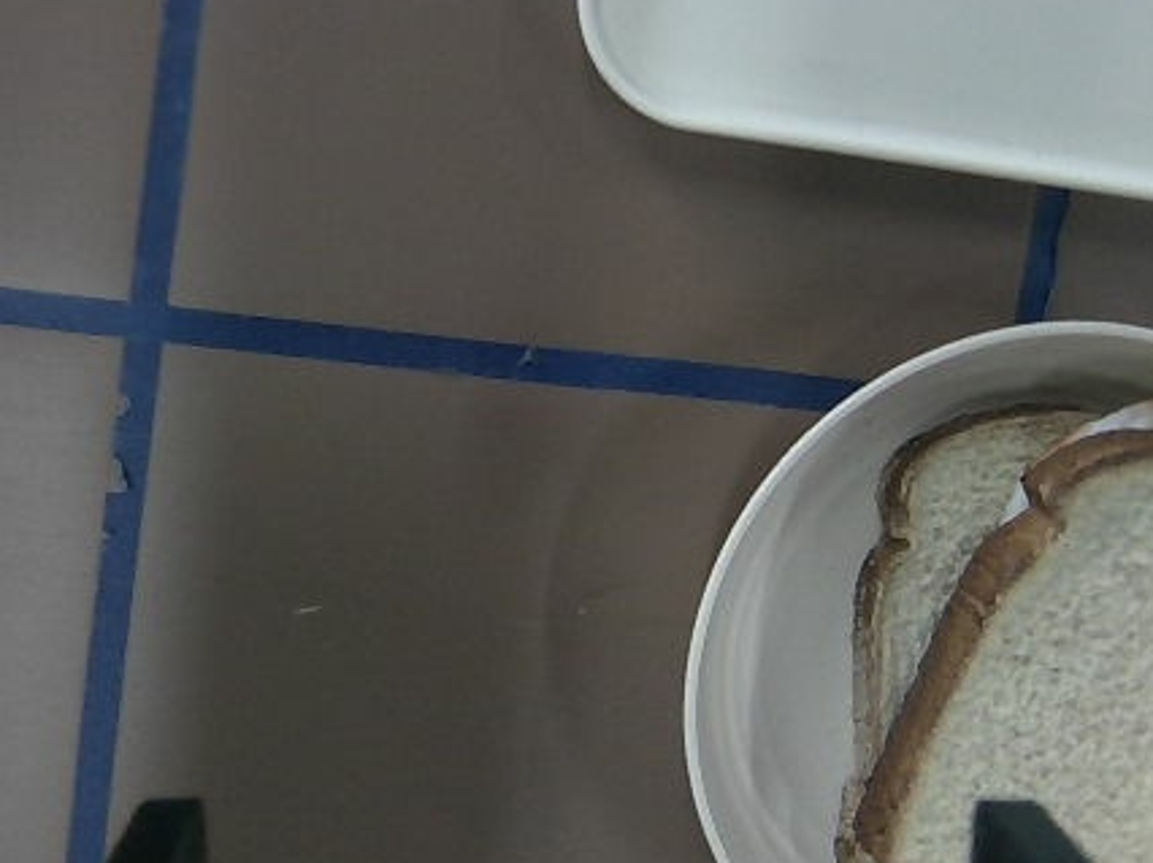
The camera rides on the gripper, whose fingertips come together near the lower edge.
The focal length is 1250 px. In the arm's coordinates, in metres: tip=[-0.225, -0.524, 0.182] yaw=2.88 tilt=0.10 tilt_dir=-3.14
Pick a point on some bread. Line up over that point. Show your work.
Bread: at (1127, 672)
Spot straight below the gripper: (465, 535)
Offset right in the image: about 0.168 m
Offset up in the image: about -0.035 m
Image right, in the arm's axes = (cos(yaw), sin(yaw)) = (cos(2.88), sin(2.88)) = (-0.966, 0.259)
Image up, in the arm's axes = (-sin(yaw), cos(yaw)) = (-0.259, -0.966)
Move = offset right * image right + offset up * image up = 0.168 * (-0.966, 0.259) + (-0.035) * (-0.259, -0.966) = (-0.153, 0.077) m
New position = tip + move = (-0.225, -0.524) + (-0.153, 0.077) = (-0.378, -0.447) m
Length of the move = sqrt((-0.153)^2 + 0.077^2) = 0.171 m
Lined up before moving (within 0.02 m)? 0.171 >= 0.02, so no
